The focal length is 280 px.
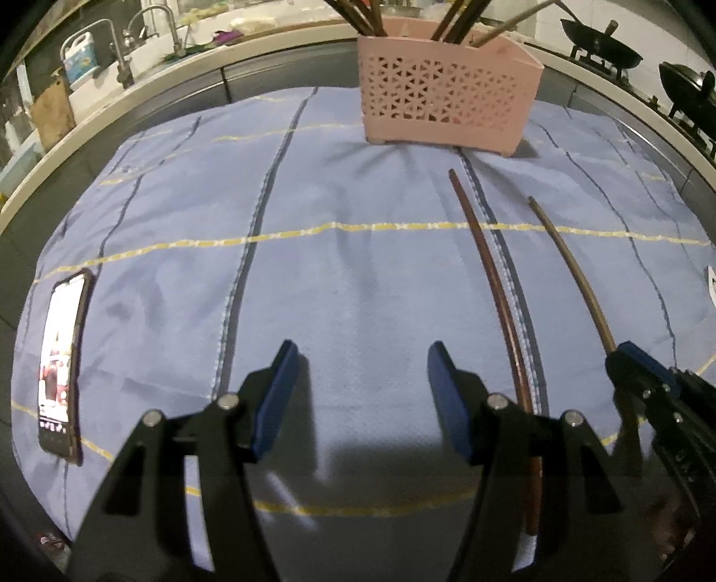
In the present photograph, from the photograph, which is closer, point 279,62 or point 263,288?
point 263,288

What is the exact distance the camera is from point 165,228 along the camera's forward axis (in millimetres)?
173

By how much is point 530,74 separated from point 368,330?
0.242 meters

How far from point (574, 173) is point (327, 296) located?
28.9 centimetres

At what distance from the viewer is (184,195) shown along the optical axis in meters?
0.194

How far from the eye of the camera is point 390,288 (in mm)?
146

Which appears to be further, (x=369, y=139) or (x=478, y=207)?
(x=369, y=139)

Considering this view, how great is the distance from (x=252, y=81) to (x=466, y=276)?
24.02 inches

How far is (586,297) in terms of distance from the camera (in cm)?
14.0

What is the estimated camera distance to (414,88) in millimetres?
181

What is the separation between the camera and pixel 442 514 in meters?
0.087

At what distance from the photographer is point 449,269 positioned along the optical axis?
0.153 m

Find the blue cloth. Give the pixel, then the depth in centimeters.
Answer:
[358,251], 15.9 centimeters

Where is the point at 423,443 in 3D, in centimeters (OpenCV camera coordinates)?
(2.7, 7.1, 10.5)

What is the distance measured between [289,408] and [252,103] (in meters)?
0.400

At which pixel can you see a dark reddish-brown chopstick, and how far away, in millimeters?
[488,269], 152 millimeters

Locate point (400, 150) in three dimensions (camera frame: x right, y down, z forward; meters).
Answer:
(0.033, -0.115, 0.219)

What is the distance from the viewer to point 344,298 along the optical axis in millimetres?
143

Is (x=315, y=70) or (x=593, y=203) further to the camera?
(x=315, y=70)
